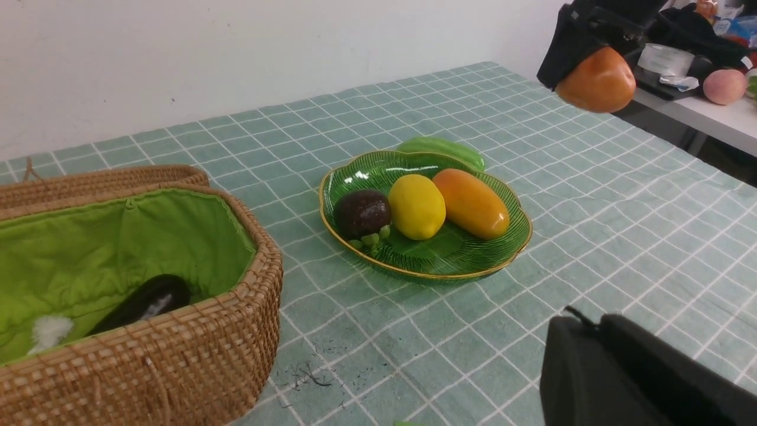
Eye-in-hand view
### The mango located at (476,209): how wide in cm? Leave out the unit.
5.7

### What would a ruler say the mango located at (476,209) is, lengthwise in cm? Leave out the unit.
10.5

